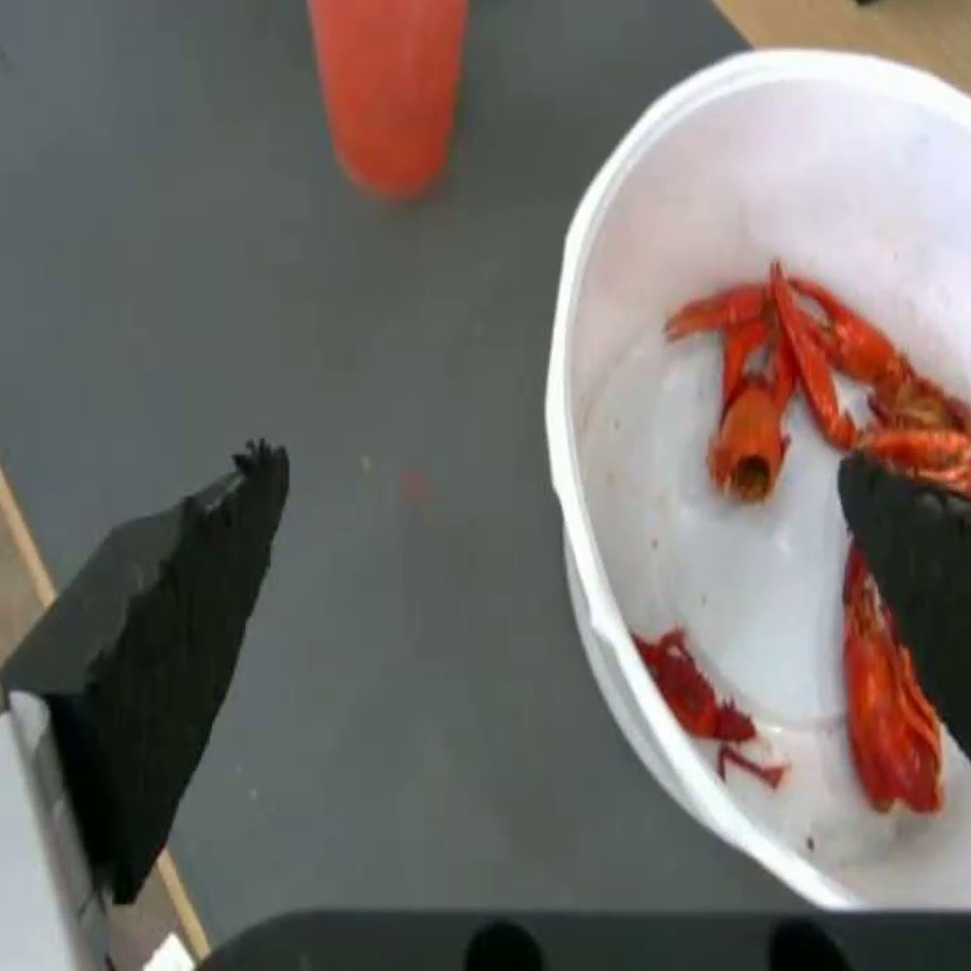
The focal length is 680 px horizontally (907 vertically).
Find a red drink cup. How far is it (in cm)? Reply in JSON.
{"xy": [389, 29], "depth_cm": 24.6}
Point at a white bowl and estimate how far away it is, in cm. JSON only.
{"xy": [852, 168], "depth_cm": 27.3}
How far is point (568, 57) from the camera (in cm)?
35.8
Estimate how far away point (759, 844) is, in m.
0.159
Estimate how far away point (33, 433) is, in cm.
25.9
